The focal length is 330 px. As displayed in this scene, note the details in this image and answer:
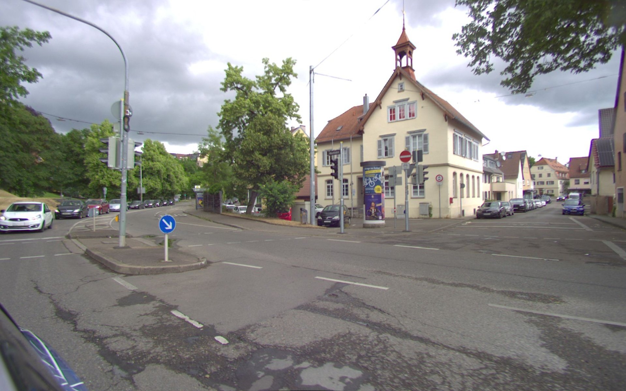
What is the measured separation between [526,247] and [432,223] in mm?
12660

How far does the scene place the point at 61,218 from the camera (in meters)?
26.3

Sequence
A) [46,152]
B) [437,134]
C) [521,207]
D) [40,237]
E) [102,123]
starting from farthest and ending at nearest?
[46,152]
[102,123]
[521,207]
[437,134]
[40,237]

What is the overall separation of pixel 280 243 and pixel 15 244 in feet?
30.7

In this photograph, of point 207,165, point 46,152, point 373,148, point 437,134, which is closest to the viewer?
point 437,134

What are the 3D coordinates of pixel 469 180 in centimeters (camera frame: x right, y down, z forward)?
(1599, -135, 3217)

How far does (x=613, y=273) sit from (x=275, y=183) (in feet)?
53.1

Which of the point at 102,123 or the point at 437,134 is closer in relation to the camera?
the point at 437,134

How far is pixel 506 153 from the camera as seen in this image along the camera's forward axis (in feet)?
207

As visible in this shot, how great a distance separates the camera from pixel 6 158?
178ft

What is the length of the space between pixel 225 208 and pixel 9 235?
2151 cm

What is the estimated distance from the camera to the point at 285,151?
21227mm

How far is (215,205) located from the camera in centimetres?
3095

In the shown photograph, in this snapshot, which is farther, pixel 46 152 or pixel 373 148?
pixel 46 152

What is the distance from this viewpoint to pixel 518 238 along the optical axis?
43.0 feet

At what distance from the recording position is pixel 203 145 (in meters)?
33.2

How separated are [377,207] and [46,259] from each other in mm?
16345

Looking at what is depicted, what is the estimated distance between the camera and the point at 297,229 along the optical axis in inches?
703

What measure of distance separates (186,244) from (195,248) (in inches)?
53.6

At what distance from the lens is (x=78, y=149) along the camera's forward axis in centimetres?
7002

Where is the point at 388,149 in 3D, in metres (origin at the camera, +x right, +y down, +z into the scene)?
(7.38, -4.03, 29.98)

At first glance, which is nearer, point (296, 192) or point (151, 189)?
point (296, 192)

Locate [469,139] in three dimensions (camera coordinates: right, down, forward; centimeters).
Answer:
(1598, -528, 3220)
